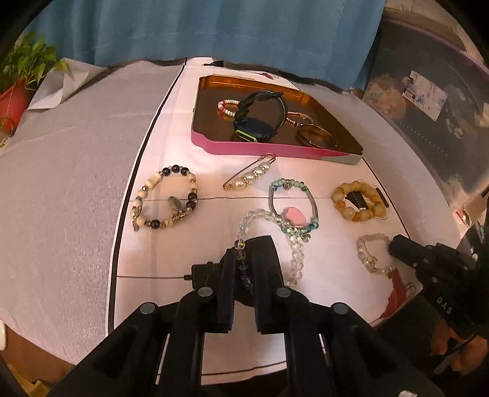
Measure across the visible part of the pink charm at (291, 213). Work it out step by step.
Real size ≈ 2.5 cm
Edge pixels: (284, 208), (306, 224)
Size in the image = sqrt((306 - 284)^2 + (224 - 208)^2) = 27 px
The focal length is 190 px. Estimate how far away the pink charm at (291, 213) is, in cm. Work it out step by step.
Distance from the camera = focal length * real size / size in the image = 190 * 2.5 / 27 = 17.6 cm
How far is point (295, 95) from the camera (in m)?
0.37
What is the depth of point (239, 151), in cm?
19.6
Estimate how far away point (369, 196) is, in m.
0.20
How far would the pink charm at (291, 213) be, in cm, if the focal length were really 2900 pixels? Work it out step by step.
Distance from the camera = focal length * real size / size in the image = 2900 * 2.5 / 27 = 268.5 cm
